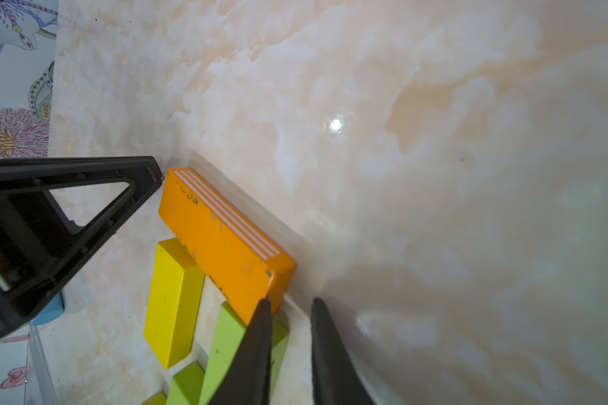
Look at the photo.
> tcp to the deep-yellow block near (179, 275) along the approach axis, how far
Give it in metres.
0.029 metres
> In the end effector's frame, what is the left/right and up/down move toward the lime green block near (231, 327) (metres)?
0.028 metres left, 0.010 metres down
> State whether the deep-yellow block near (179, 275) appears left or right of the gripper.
left
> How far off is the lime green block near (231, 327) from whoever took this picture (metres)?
0.102 metres
